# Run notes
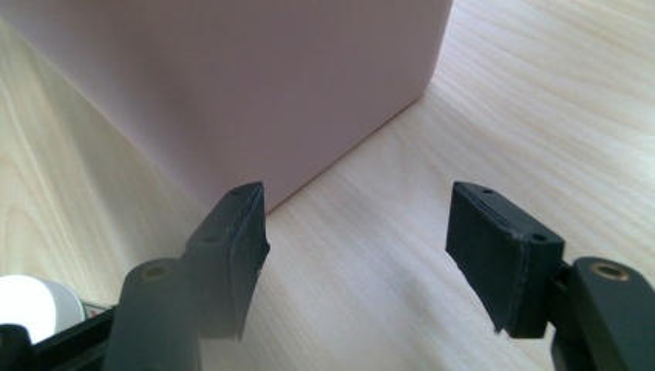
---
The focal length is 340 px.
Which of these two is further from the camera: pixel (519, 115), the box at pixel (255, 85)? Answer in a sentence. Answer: Pixel (519, 115) is further away.
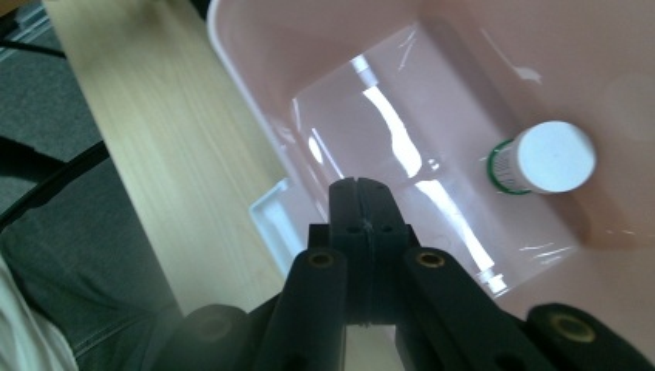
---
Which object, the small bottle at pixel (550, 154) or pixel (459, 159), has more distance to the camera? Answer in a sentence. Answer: Pixel (459, 159) is deeper.
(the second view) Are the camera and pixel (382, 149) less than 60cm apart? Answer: Yes.
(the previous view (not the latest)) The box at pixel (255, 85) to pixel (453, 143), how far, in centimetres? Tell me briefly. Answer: Around 12.4cm.
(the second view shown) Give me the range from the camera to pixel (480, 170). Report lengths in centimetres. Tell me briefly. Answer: 24.3cm, roughly.
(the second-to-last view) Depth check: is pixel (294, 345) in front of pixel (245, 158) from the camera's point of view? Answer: No.
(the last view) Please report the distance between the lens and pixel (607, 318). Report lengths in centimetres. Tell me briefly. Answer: Somewhere near 22.7cm.
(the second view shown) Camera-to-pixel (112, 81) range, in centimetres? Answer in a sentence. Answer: Pixel (112, 81) sits about 28.7cm away.
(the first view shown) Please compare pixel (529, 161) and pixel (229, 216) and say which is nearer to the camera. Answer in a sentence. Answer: Pixel (229, 216) is nearer.
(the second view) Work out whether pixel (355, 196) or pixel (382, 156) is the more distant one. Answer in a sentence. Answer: Pixel (382, 156) is further away.
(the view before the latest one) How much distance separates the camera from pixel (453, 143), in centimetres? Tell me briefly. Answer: Maybe 17.8cm.
